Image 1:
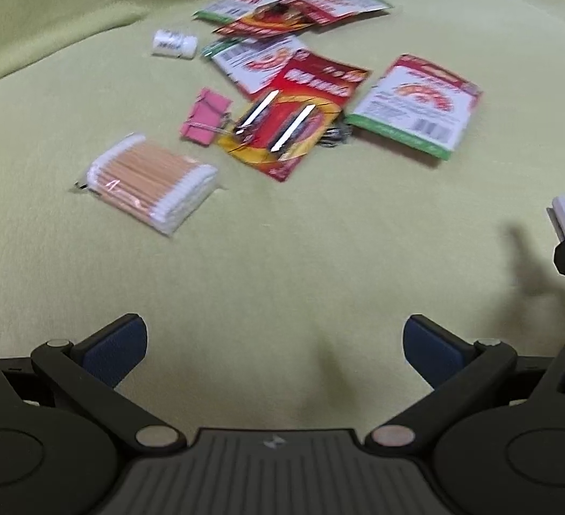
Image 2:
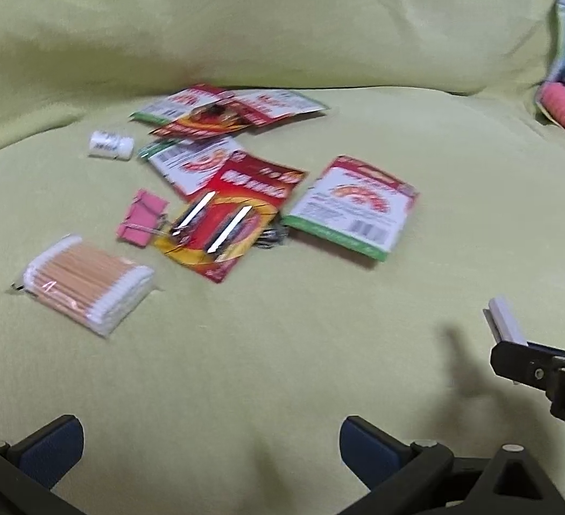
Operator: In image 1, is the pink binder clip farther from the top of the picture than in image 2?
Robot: no
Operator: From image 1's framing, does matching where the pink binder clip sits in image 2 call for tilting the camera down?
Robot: no
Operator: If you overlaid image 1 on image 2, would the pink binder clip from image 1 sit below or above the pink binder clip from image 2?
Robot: above
